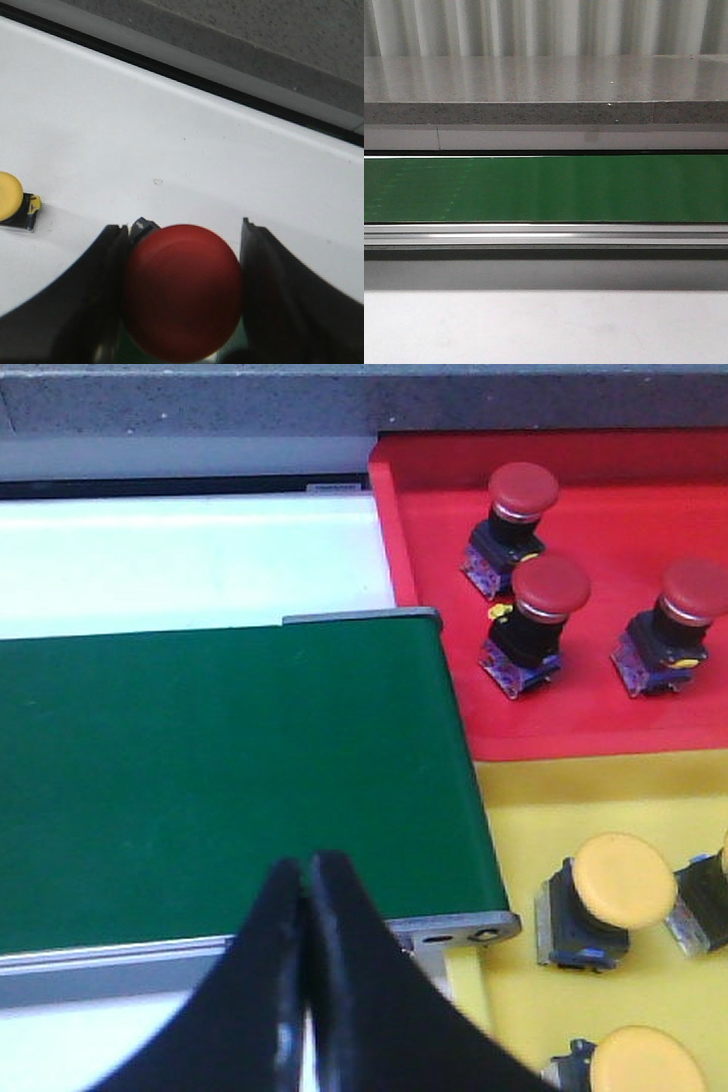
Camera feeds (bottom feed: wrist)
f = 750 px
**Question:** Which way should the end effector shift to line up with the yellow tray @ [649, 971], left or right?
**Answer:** right

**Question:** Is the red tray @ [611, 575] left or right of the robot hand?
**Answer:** right

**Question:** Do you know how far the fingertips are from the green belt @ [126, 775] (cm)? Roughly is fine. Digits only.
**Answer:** 21

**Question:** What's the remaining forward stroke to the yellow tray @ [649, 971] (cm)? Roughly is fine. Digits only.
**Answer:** 18

